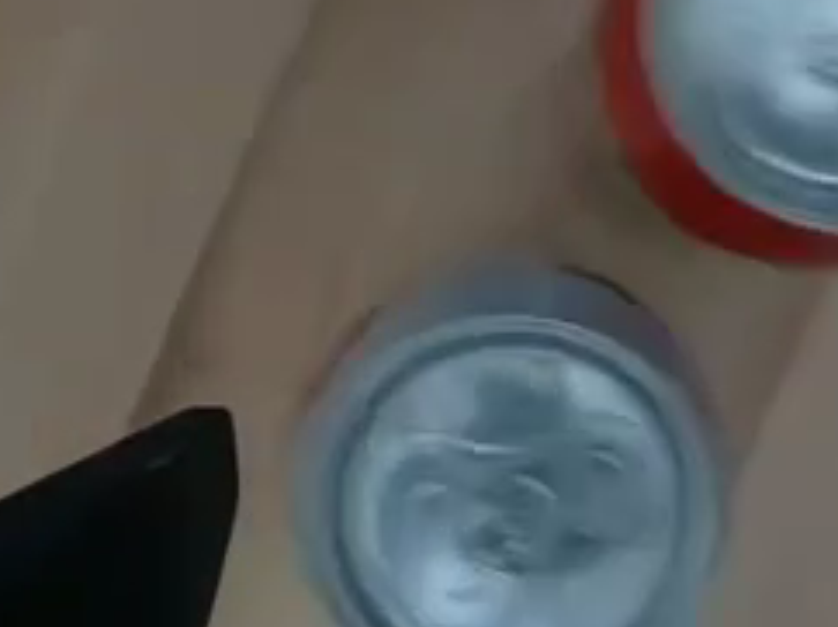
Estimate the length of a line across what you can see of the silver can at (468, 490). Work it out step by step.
True span ≈ 5.7 cm
Edges: (299, 490), (721, 490)
Span in the image = 721 - 299 = 422 px
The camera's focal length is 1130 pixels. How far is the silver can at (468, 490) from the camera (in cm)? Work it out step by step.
Distance = focal length * true span / span in the image = 1130 * 5.7 / 422 = 15.3 cm
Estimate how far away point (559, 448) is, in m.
0.149
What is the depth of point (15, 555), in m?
0.072
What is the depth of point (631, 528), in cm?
15.0
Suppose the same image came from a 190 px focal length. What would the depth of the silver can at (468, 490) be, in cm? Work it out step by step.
Distance = focal length * true span / span in the image = 190 * 5.7 / 422 = 2.6 cm
